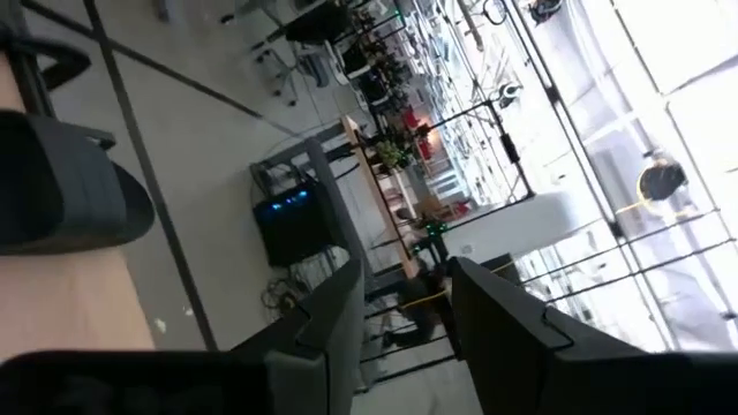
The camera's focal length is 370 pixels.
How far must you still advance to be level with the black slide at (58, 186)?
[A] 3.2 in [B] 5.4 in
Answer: B
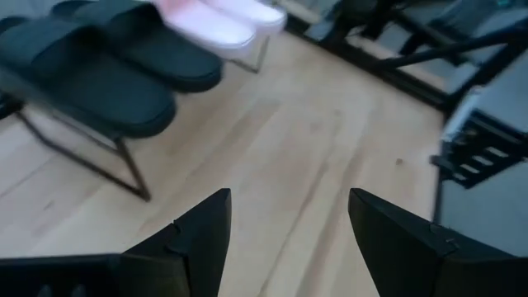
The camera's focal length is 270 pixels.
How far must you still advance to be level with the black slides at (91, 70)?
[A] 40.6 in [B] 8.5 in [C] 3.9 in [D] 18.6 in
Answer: B
